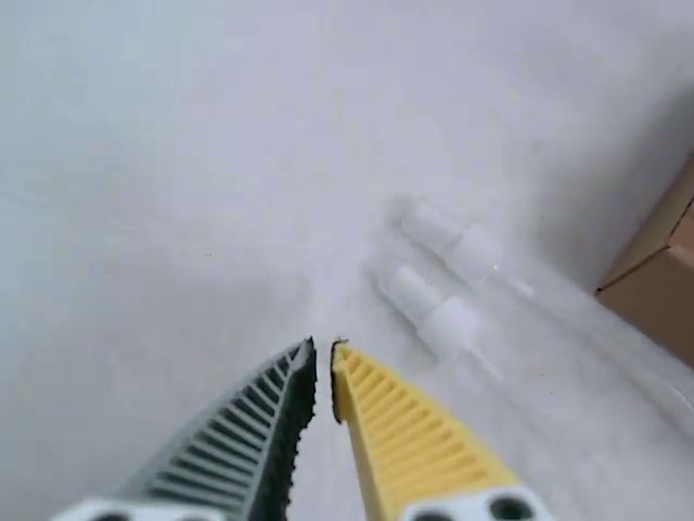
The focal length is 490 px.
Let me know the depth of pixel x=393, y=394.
11.3 centimetres

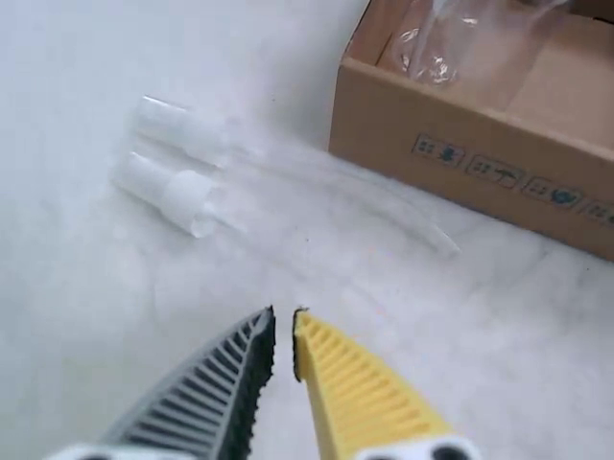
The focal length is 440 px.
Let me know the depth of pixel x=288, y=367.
18.2 centimetres

